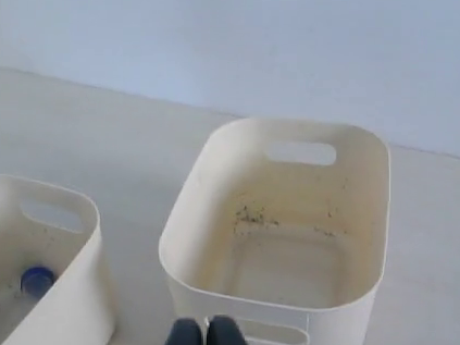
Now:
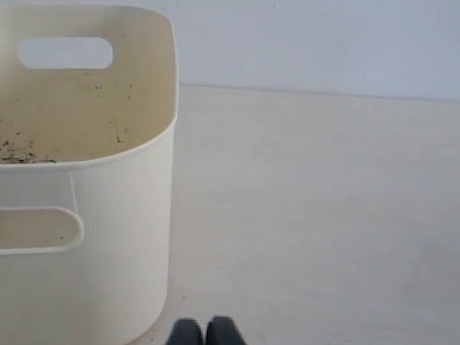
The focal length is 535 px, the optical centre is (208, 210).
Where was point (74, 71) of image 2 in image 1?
[304, 166]
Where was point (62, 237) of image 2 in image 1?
[280, 295]
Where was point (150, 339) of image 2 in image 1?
out of view
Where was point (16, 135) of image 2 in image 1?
[253, 203]
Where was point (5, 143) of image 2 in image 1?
[244, 208]
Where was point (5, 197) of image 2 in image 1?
[266, 319]
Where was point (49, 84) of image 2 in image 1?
[283, 172]
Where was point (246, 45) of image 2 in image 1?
[458, 121]
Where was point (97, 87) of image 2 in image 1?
[320, 178]
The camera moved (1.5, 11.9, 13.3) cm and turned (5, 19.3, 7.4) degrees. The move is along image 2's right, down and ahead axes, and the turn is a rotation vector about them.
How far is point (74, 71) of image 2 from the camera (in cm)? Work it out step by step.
Same point in image 1: (304, 166)
Lens distortion: small
Corrected for the turn = (304, 166) rotated by (-5, -19.3, -7.4) degrees = (119, 213)
Shift in y = 213 - 71 = 142 px
Pixels from centre = 213 - 210 = 3 px
Depth = (focal length * move down - pixels from centre * move ahead) / shift = (535 * 11.9 - 3 * 13.3) / 142 = (6366.5 - 39.9) / 142 = 6326.6 / 142 = 44.6 cm
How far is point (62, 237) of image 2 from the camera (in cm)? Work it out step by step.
Same point in image 1: (280, 295)
Lens distortion: small
Corrected for the turn = (280, 295) rotated by (-5, -19.3, -7.4) degrees = (112, 346)
Shift in y = 346 - 237 = 109 px
Pixels from centre = 346 - 210 = 136 px
Depth = (focal length * move down - pixels from centre * move ahead) / shift = (535 * 11.9 - 136 * 13.3) / 109 = (6366.5 - 1808.8) / 109 = 4557.7 / 109 = 41.8 cm
